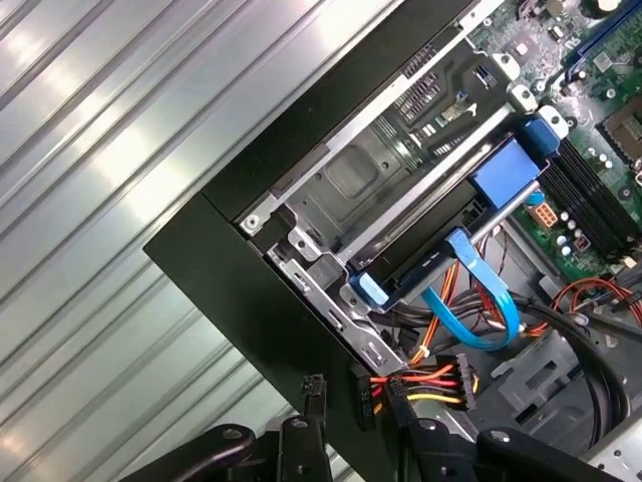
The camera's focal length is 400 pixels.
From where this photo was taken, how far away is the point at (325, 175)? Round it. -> approximately 34 cm
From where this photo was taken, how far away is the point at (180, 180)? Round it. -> approximately 33 cm
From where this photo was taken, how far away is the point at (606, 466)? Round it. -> approximately 19 cm
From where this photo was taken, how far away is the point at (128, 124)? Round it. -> approximately 33 cm
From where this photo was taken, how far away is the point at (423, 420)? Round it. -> approximately 11 cm
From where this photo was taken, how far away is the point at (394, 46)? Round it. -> approximately 16 cm
